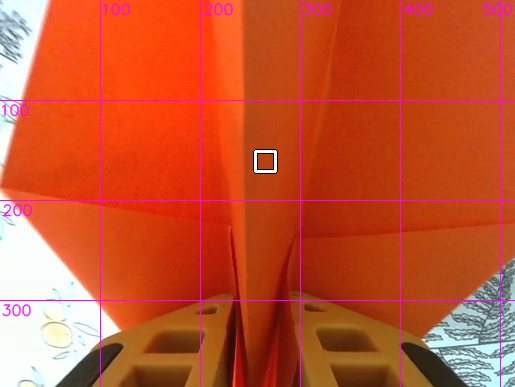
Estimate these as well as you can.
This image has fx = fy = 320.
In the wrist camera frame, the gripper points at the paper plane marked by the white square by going up.
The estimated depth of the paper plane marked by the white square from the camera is 7.6 cm.
